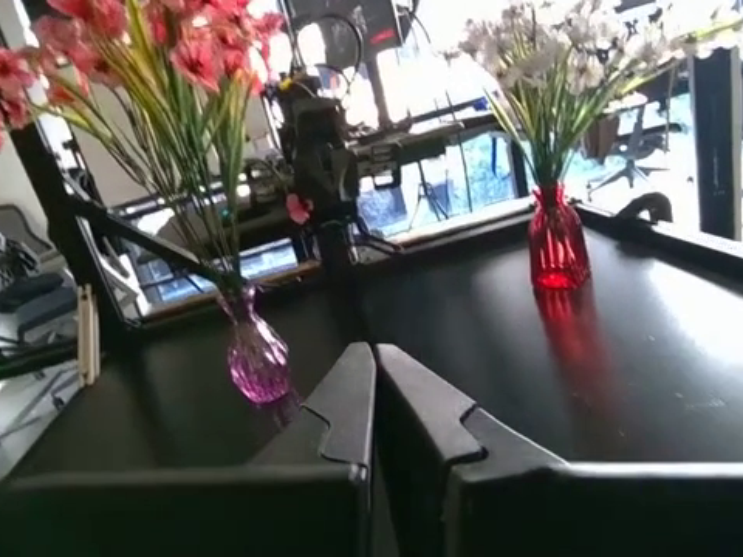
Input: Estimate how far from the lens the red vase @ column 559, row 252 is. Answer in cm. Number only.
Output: 55
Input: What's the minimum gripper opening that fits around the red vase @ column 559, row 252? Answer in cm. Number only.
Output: 6
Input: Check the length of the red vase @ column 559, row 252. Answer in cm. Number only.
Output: 11
